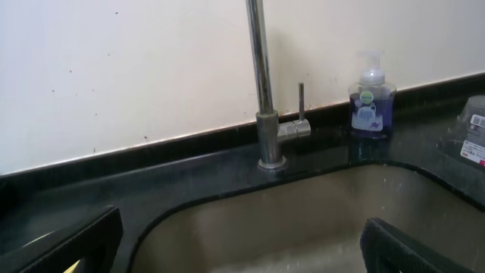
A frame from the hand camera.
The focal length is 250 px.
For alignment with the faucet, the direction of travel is right.
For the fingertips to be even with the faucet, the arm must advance 12.2 in.
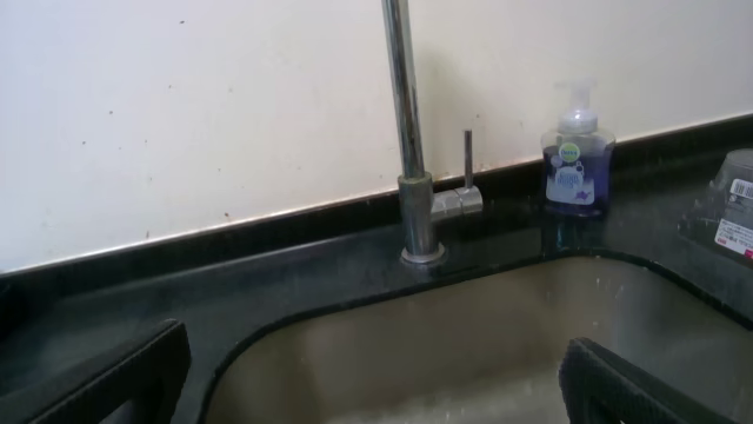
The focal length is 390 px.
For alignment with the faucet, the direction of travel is right.
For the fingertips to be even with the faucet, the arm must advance 12.2 in.
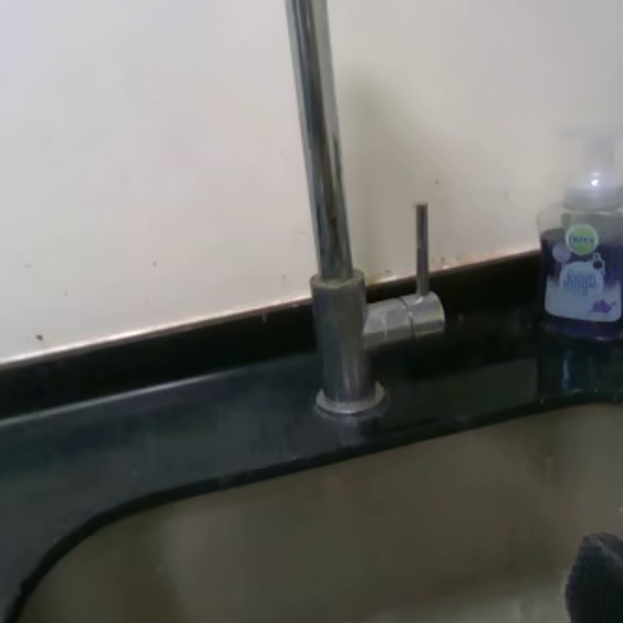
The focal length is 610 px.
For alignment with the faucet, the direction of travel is right.
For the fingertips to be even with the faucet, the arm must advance 12.2 in.
